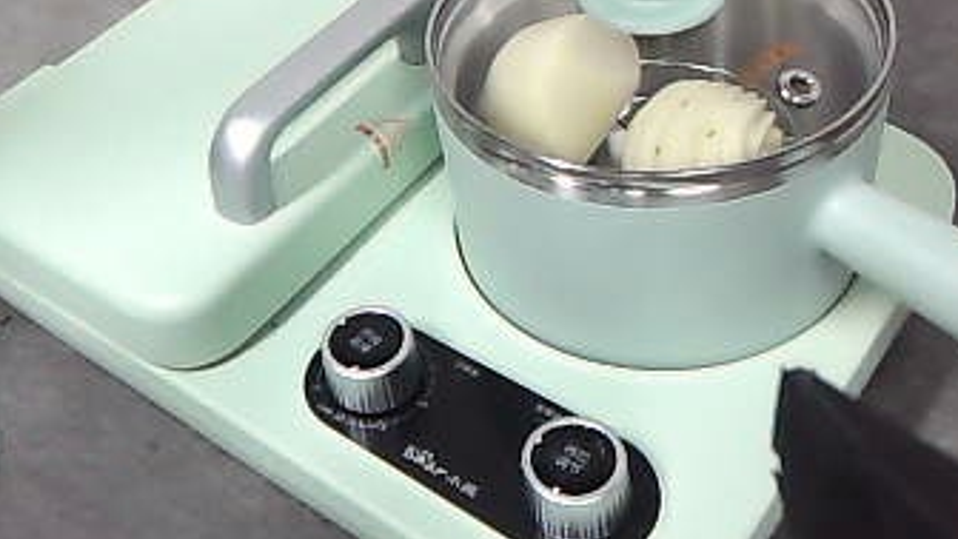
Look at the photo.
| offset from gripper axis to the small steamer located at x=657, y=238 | right 8.6 cm; down 11.1 cm |
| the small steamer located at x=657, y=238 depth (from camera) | 40.1 cm |
